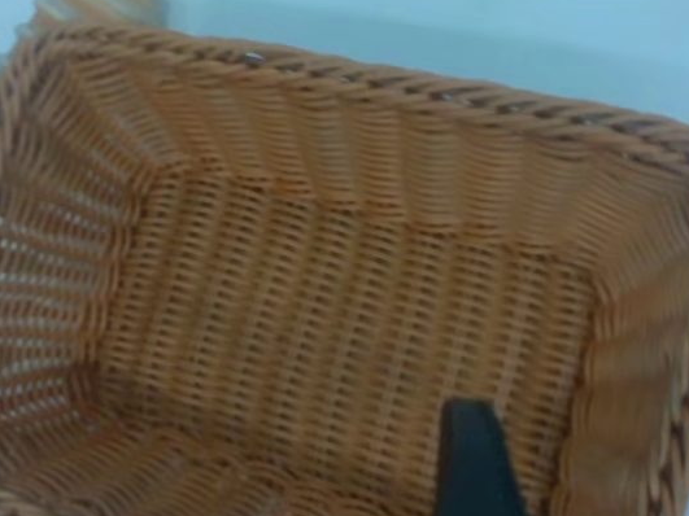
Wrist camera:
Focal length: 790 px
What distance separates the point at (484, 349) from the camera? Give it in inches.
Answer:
About 13.2 inches.
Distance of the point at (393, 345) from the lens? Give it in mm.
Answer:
About 347 millimetres.
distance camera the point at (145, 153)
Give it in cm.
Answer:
About 38.1 centimetres.
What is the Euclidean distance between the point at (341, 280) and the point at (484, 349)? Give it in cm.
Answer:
About 7.0 centimetres.
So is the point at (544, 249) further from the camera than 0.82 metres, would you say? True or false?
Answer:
False.
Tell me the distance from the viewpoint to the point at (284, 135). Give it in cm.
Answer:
About 33.8 centimetres.
